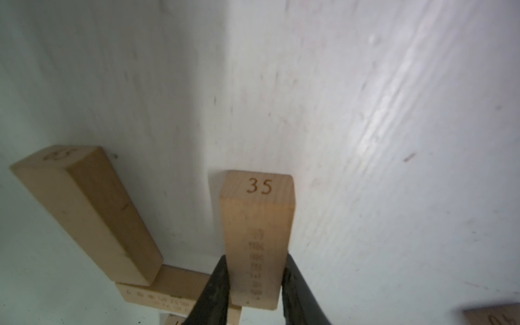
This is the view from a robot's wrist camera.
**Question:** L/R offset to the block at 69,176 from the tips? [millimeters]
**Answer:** Left 63 mm

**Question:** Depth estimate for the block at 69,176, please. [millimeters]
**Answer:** 61 mm

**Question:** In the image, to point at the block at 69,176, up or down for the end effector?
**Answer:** Up

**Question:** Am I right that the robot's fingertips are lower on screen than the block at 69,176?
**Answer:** Yes

